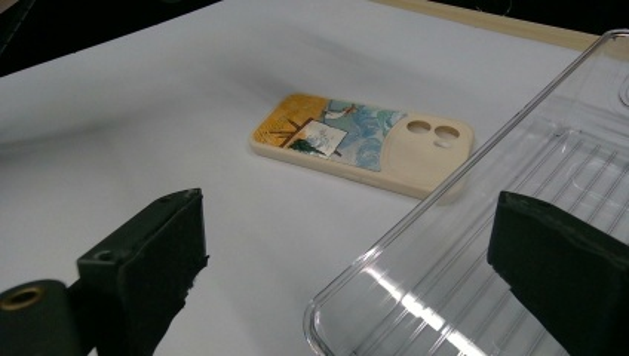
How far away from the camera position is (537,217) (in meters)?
0.070

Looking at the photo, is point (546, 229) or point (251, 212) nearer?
point (546, 229)

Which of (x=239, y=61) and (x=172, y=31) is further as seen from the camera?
(x=172, y=31)

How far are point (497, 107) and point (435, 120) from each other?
6.6cm

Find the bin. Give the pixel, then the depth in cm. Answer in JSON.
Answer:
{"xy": [459, 257], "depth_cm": 18.4}

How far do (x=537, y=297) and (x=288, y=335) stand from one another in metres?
0.127

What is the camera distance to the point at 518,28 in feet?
1.329

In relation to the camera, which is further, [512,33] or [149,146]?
[512,33]

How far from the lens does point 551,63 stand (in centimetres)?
30.9

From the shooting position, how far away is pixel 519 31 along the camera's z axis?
15.74 inches

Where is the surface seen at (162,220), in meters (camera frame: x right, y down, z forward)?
(-0.031, 0.009, 0.065)

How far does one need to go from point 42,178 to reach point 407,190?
31.4cm

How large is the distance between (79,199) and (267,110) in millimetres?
176

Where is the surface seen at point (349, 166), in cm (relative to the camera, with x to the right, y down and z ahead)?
(2.5, -0.8, 22.9)

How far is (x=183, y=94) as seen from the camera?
0.358 meters

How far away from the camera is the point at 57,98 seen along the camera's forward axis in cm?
39.2

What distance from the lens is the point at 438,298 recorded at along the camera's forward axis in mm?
170

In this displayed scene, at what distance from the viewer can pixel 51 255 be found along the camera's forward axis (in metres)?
0.225
